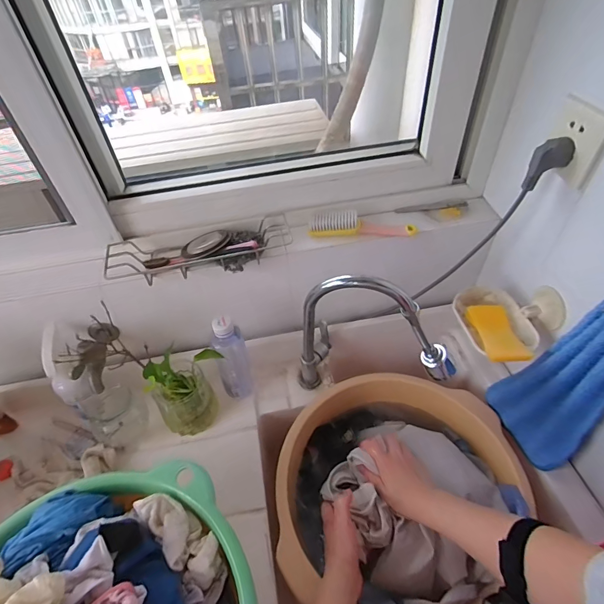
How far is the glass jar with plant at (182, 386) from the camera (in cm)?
64.5
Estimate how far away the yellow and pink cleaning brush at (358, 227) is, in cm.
63.6
